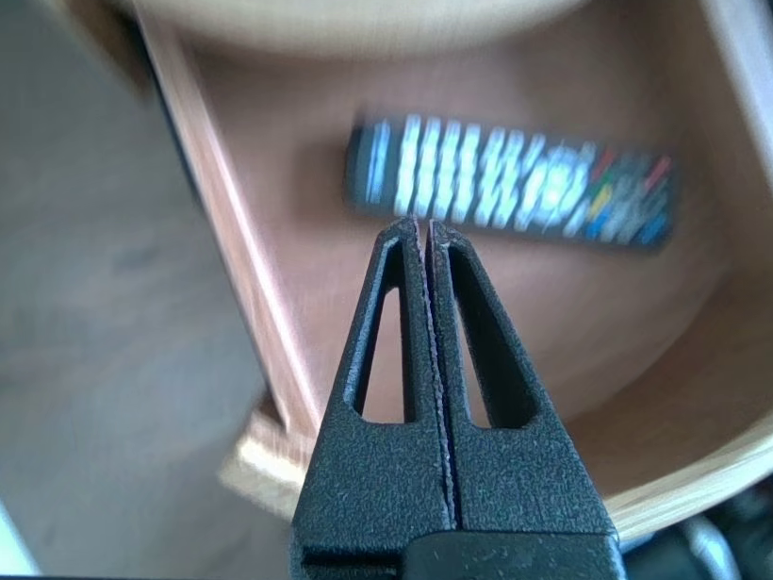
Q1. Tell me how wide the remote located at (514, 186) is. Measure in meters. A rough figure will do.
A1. About 0.06 meters.

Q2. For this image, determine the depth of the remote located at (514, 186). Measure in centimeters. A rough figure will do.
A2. About 33 centimeters.

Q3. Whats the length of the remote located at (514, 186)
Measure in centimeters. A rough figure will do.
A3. About 19 centimeters.

